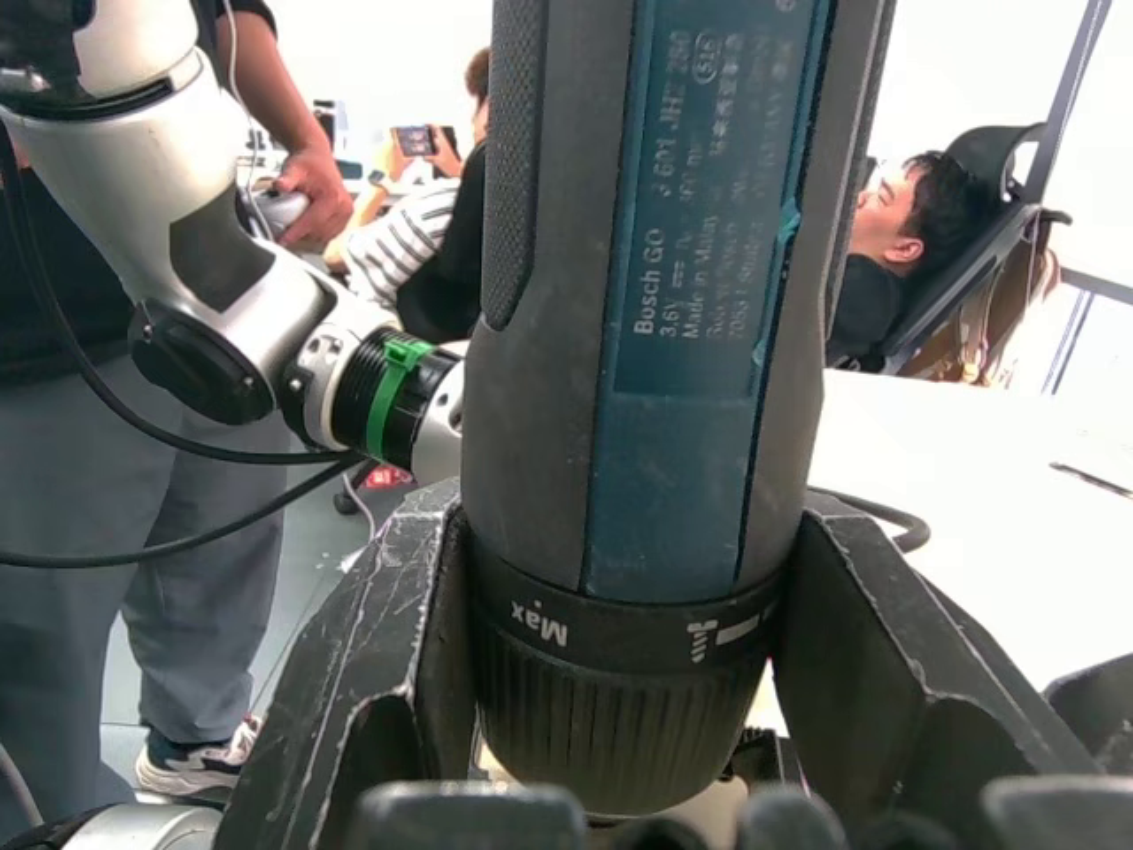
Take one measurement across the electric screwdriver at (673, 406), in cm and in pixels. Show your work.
Real span: about 3.5 cm
Edge pixels: (466, 398), (818, 413)
Apparent span = sqrt((818 - 466)^2 + (413 - 398)^2) = 352 px
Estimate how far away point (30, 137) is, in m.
0.222
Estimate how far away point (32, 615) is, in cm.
54.9
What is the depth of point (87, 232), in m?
0.250
